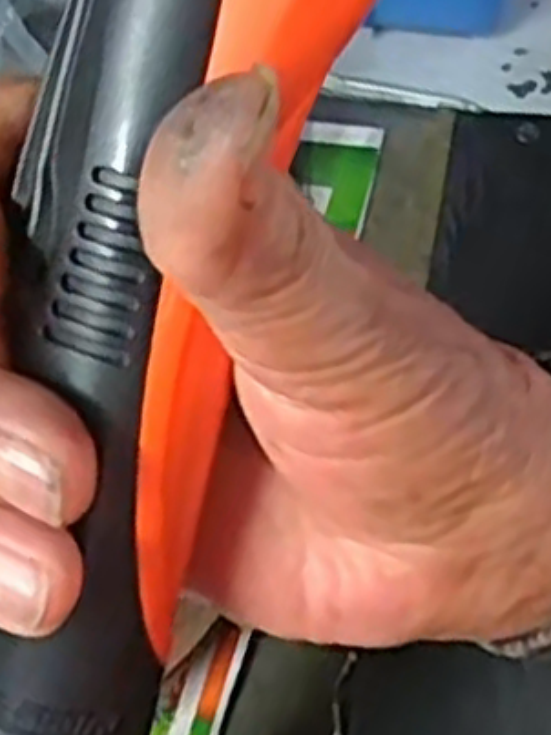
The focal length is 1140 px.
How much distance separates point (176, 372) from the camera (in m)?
0.165

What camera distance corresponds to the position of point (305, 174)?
1.242ft

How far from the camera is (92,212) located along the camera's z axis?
0.156 metres

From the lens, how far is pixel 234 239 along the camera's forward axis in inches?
5.22

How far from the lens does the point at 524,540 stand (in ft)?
0.638

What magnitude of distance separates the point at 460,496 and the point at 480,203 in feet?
0.609

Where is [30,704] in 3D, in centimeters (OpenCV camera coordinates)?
(-3.7, 5.0, 17.8)

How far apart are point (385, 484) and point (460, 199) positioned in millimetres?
196

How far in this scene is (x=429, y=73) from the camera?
1.322 feet

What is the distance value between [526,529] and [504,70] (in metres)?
0.256

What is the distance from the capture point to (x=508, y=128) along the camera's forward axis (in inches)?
14.48

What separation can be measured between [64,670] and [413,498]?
58 millimetres

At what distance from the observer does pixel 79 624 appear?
176mm

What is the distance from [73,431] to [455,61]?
29.1cm

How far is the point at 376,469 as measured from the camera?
0.170m

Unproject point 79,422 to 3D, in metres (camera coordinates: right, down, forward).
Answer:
(-0.027, 0.007, 0.161)

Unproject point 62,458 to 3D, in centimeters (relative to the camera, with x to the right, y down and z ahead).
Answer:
(-2.9, 1.2, 15.7)

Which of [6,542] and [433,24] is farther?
[433,24]

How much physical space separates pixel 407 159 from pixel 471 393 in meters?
0.216
